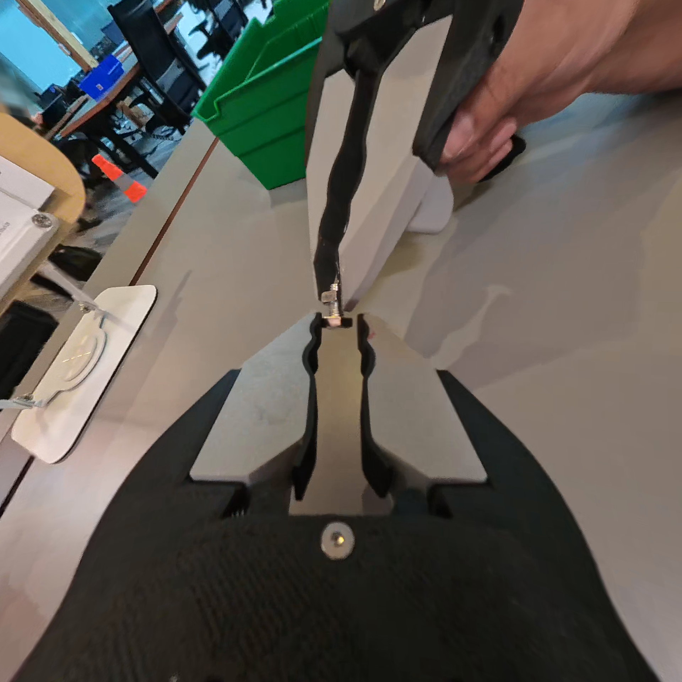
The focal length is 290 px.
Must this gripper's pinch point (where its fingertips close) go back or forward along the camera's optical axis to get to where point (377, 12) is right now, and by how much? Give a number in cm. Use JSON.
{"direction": "back", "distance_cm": 4.5}

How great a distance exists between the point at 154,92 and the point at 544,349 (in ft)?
10.44

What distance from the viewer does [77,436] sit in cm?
30.5

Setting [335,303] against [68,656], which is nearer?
[68,656]

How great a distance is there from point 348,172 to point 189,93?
332.5 centimetres

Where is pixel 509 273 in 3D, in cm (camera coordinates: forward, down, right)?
(18.0, -4.2, 10.6)

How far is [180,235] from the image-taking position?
42.0cm

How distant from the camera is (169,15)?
8.357 ft

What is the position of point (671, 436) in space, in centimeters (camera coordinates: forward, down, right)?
(11.9, 4.0, 13.7)

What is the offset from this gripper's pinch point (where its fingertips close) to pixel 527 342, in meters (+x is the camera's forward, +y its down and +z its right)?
(0.006, 0.016, 0.104)

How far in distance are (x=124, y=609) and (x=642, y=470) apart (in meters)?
0.17

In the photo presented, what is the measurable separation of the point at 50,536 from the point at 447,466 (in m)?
0.37

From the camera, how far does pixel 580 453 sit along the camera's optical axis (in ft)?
0.42

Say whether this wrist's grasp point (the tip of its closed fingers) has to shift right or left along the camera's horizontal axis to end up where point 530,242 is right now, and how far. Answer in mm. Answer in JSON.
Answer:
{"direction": "right", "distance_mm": 122}

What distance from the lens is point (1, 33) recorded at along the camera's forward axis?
4167 mm

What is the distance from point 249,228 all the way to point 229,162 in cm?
20.6

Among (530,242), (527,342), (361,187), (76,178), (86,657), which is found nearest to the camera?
(86,657)

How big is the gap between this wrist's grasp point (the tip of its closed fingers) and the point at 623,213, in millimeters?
176

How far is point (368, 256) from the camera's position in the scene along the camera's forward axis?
118 millimetres

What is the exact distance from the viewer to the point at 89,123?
7.216ft

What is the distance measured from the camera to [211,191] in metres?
0.44

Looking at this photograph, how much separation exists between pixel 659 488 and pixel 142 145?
5913 millimetres

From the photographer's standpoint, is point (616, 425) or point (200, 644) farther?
point (616, 425)

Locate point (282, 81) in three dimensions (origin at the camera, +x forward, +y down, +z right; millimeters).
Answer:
(245, -222, -50)

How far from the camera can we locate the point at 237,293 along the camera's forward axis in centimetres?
29.6

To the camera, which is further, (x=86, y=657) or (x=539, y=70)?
(x=539, y=70)

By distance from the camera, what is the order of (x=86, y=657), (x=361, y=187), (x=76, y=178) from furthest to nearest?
(x=76, y=178) → (x=361, y=187) → (x=86, y=657)
